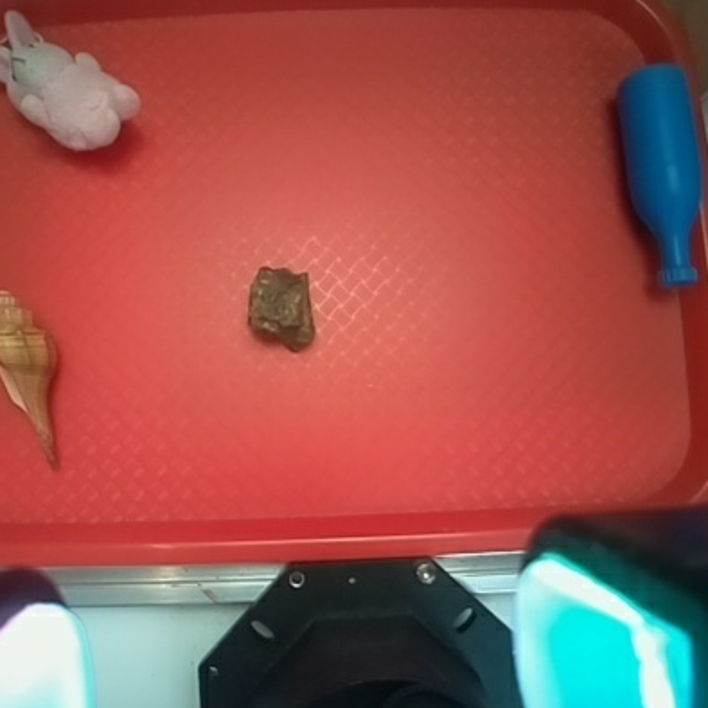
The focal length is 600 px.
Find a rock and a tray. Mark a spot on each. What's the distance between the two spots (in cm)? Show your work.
Rock: at (281, 306), depth ~ 27.2 cm
Tray: at (302, 513), depth ~ 29.1 cm
Offset across the image ~ 9.9 cm
Depth offset = 29.1 - 27.2 = 1.9 cm
Straight-line distance = sqrt(offset across the image**2 + depth offset**2) = sqrt(9.9**2 + 1.9**2) = 10.1 cm
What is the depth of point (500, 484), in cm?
29.4
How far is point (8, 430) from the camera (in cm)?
29.3
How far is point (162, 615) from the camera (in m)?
0.290
